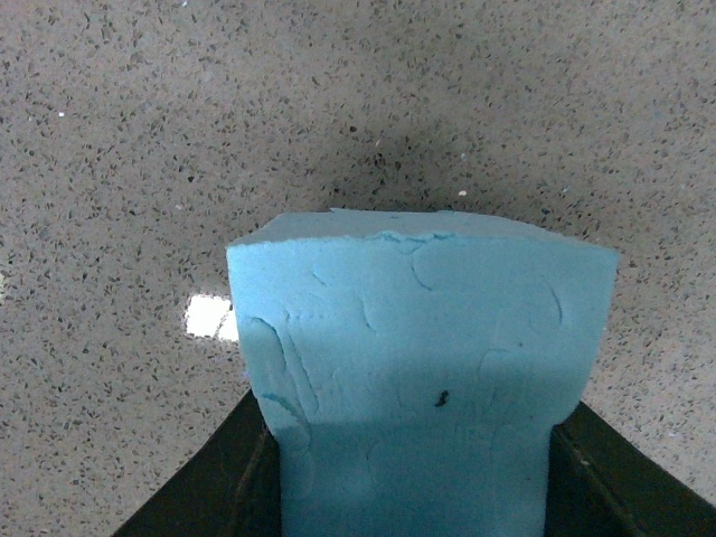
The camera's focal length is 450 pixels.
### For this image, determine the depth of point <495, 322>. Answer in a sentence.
The image puts point <495, 322> at a depth of 2.6 in.

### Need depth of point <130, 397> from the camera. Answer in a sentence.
From the lens, point <130, 397> is about 7.7 in away.

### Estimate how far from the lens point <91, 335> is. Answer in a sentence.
Point <91, 335> is at a depth of 7.5 in.

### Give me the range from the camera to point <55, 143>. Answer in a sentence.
From where the picture was taken, point <55, 143> is about 7.0 in away.

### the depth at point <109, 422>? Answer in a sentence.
Looking through the camera, point <109, 422> is about 7.7 in away.

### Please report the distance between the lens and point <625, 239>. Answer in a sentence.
The camera sees point <625, 239> at a depth of 7.9 in.

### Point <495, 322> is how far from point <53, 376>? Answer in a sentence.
The direct distance between point <53, 376> and point <495, 322> works out to 7.9 in.

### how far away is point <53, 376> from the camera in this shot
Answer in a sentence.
Point <53, 376> has a depth from the camera of 7.5 in.

